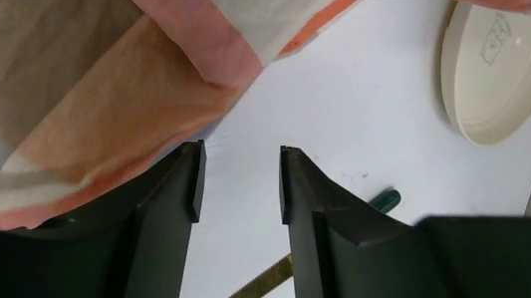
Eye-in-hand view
Q: What's the sideways correction so the jaws line up with the plate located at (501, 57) in inches? Format: JSON Positive means right.
A: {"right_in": 9.7}
Q: Still short of the plate after the jaws advance 5 inches straight ahead? Format: JSON
A: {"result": true}
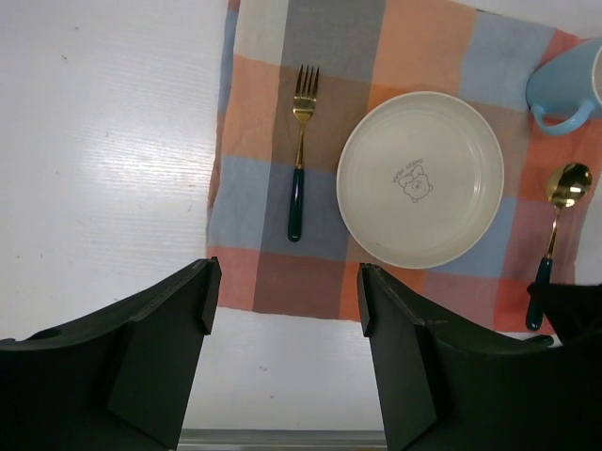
Q: What's the sideways correction so the jaws line up with the mug in inches? Format: JSON Count right as positive.
A: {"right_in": 10.8}
Q: Still short of the plate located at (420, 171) after the jaws advance 5 inches straight ahead? Format: JSON
A: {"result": true}
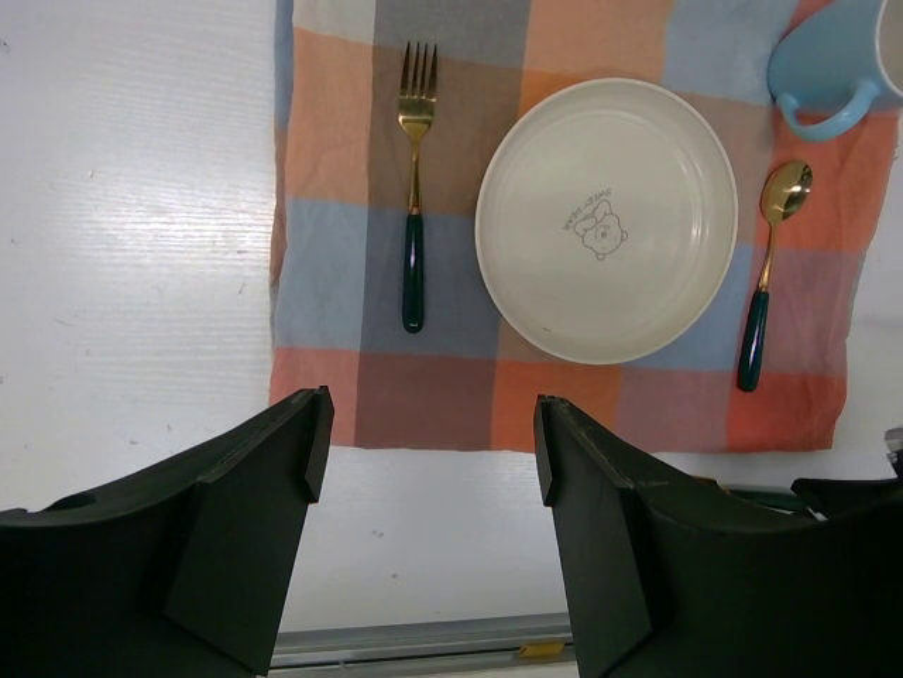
Q: What's the sideways correction so the jaws line up with the mug in inches? Format: JSON Positive means right.
A: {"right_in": 9.8}
Q: Still short of the plate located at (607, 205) after the jaws advance 17 inches straight ahead? Format: JSON
A: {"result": false}
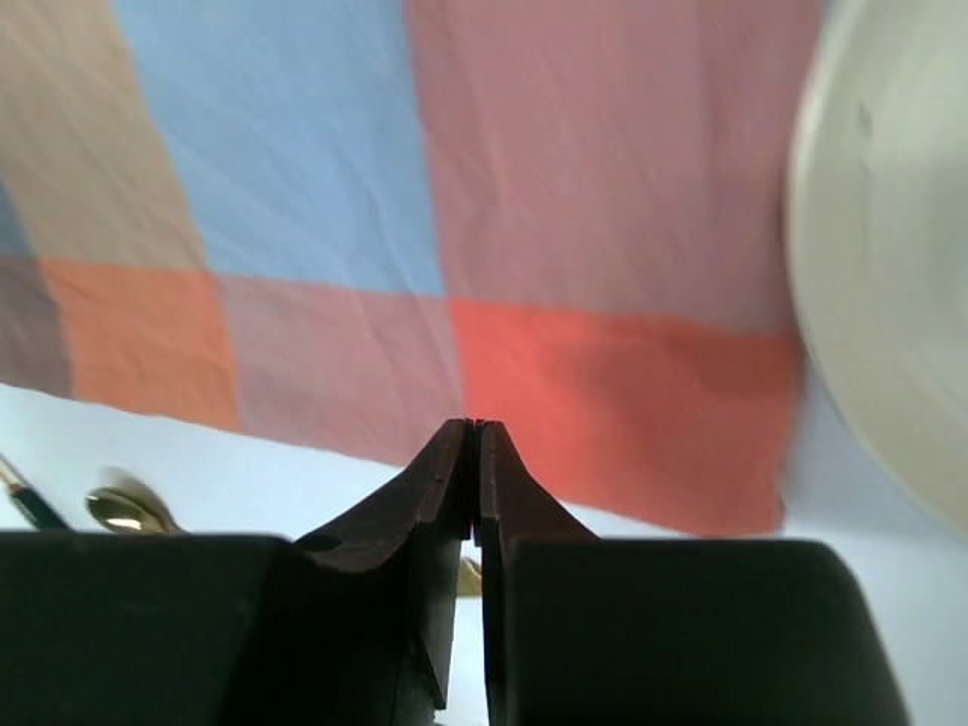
Q: What's the sideways correction so the jaws line up with the plate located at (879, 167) in inches? Format: JSON Use signs: + is right.
A: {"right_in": 3.6}
Q: Still short of the plate after the jaws advance 0.64 inches straight ahead? Format: JSON
A: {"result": true}
